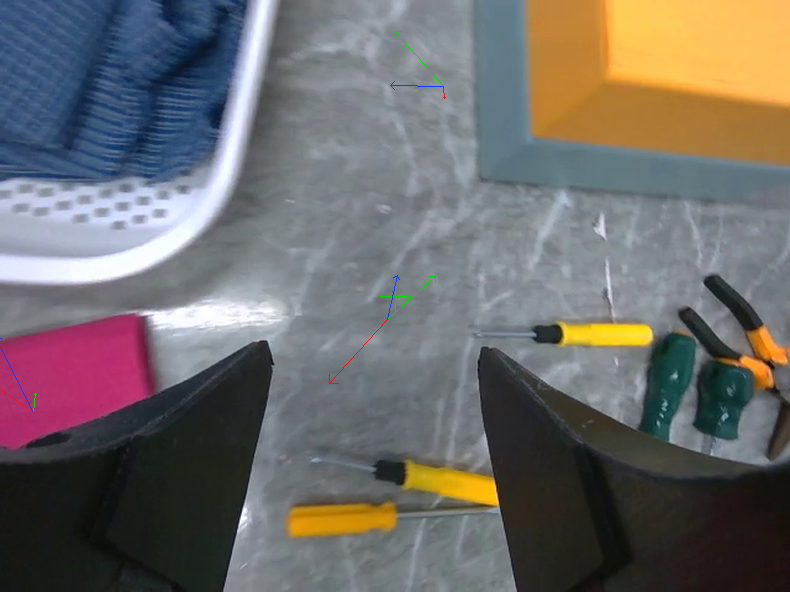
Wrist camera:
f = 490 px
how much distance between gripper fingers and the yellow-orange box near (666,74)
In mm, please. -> 198
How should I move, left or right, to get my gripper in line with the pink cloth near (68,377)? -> left
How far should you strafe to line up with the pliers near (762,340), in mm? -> right 307
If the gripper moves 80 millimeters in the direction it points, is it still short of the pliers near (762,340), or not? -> yes
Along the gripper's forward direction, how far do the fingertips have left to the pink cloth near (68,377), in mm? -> 51
